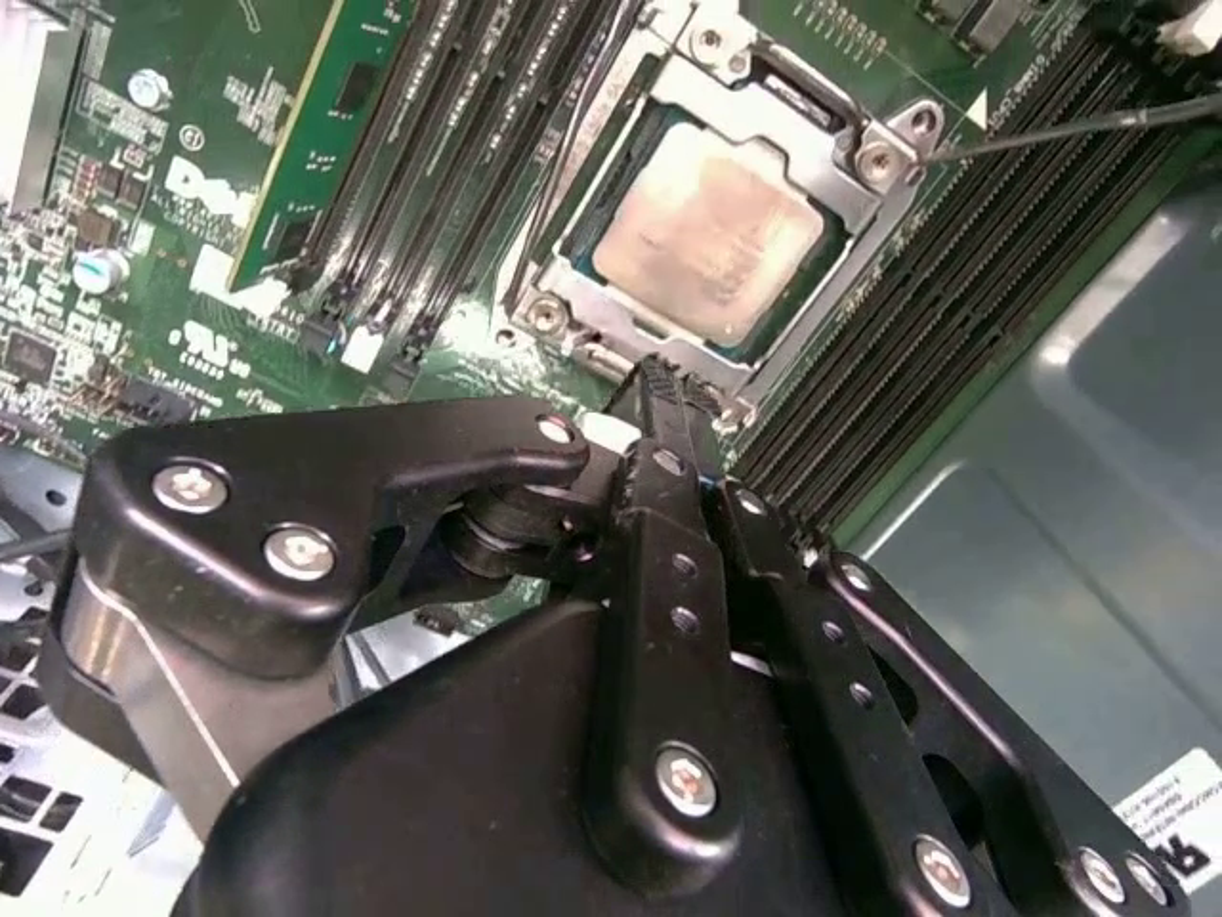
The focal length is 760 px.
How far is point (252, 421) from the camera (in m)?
0.08
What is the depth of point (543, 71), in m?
0.16
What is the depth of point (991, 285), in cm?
18.8
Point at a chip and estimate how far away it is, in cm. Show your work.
Position in the image: (711, 234)
Opposite edges: (659, 312), (768, 149)
Apparent size = √((768 - 659)² + (312 - 149)²) = 196 px
Actual size ≈ 4.3 cm
Depth = focal length · actual size / apparent size = 760 · 4.3 / 196 = 16.7 cm
